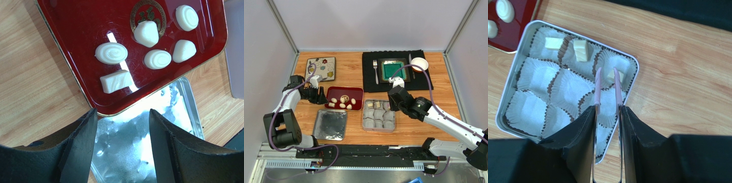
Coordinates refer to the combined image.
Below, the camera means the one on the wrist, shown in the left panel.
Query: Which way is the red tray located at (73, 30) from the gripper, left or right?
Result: left
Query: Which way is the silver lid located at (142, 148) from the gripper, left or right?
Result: right
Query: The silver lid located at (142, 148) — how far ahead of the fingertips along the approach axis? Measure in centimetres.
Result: approx. 1.6cm
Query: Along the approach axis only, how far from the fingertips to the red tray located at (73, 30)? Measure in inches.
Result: approx. 3.5in
